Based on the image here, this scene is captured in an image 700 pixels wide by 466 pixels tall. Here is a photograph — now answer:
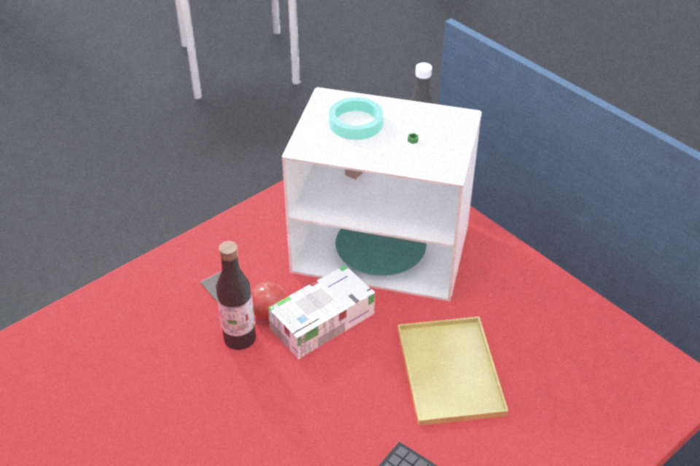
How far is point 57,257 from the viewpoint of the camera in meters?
2.796

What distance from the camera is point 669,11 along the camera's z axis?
12.733ft

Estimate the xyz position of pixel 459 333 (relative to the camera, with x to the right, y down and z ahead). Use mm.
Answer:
(200, 184, 1665)

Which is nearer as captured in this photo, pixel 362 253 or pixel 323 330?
pixel 323 330

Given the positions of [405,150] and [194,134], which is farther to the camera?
[194,134]

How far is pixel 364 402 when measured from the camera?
1556 mm

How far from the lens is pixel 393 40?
3713 mm

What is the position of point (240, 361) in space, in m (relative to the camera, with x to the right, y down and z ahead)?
(-0.196, 0.230, 1.621)

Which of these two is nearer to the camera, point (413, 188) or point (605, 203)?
point (413, 188)

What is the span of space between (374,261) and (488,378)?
1.137ft

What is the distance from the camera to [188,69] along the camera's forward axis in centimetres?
355.8

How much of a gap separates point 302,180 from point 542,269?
1.651 feet

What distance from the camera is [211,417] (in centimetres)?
153.4

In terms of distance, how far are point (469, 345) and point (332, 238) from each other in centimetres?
37.6

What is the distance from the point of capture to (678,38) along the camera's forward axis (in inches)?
146.54

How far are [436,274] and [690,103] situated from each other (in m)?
2.034

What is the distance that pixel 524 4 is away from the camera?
3.923m

